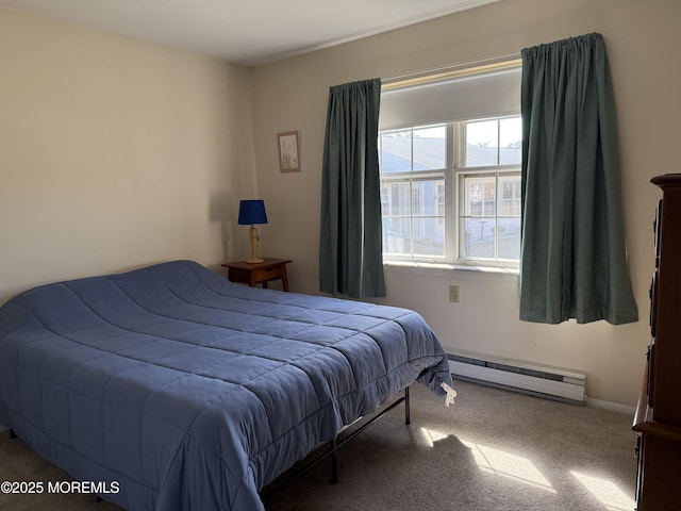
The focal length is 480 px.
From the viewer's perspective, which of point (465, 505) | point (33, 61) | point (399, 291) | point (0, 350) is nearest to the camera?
point (465, 505)

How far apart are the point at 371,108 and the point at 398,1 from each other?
2.43ft

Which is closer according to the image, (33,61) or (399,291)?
(33,61)

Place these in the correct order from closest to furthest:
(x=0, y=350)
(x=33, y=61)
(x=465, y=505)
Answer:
1. (x=465, y=505)
2. (x=0, y=350)
3. (x=33, y=61)

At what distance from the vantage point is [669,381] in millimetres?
1118

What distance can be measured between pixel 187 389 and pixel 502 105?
2.45 metres

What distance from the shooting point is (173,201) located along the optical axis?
11.9ft

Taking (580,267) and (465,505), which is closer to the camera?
(465,505)

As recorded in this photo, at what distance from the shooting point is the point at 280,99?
4.01 m

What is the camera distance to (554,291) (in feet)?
8.96

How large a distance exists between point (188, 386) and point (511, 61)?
258 cm

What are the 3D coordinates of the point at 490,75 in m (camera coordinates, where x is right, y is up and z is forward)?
(0.94, 1.14, 3.02)

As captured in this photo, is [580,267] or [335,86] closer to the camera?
[580,267]

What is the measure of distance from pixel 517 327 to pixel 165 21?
2.97m

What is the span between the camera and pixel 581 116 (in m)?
2.61

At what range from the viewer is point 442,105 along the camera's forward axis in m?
3.22

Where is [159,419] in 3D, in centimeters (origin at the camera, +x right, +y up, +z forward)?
(-61, -55, 160)

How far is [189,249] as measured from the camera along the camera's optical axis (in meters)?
3.78

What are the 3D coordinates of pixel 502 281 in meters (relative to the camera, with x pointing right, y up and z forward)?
(1.04, -0.17, 3.08)

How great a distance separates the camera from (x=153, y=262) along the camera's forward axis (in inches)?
139

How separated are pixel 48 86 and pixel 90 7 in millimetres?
540

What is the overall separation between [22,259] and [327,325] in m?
1.88

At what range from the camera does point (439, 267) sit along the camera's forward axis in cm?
333
